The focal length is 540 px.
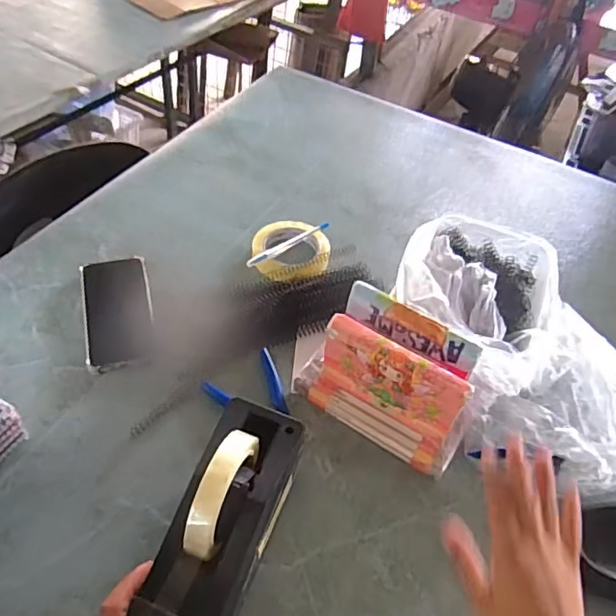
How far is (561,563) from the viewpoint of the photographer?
39.5 centimetres

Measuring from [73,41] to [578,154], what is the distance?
1.802 m

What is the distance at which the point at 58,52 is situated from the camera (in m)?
1.435

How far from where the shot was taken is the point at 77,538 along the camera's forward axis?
500 mm

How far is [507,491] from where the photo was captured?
40.7 cm

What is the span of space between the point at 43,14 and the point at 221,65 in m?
1.060

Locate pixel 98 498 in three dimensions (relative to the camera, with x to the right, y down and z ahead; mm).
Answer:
(-204, 185, 522)

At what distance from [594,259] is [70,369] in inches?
29.55

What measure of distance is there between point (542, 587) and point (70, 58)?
1.573 m

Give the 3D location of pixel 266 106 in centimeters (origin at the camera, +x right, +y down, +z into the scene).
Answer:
(-8.0, -39.3, 104.3)

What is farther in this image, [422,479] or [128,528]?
[422,479]

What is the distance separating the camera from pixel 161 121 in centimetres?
259.3

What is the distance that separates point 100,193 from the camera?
806mm

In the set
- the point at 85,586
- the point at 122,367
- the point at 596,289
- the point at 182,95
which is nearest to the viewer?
the point at 85,586

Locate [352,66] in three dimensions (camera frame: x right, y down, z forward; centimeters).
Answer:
(18.4, -99.8, 221.2)

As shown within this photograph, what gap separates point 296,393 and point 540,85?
136.2 cm

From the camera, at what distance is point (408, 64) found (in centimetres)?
234.1

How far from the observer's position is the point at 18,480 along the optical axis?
20.70 inches

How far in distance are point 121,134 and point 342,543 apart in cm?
189.5

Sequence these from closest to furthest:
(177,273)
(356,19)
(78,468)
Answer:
1. (78,468)
2. (177,273)
3. (356,19)

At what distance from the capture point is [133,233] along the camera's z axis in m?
0.761

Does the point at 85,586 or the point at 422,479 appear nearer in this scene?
the point at 85,586
